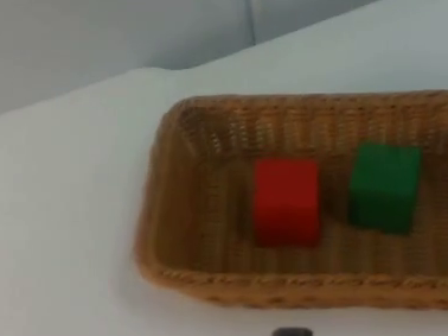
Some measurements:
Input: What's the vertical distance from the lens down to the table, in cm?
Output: 47.4
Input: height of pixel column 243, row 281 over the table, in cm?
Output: 6.3
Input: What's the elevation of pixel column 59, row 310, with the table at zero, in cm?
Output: 0.0
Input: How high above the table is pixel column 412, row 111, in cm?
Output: 5.6
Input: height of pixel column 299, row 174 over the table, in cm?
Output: 6.3
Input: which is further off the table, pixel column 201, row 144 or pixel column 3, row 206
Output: pixel column 201, row 144
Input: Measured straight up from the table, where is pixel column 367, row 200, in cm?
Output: 4.8
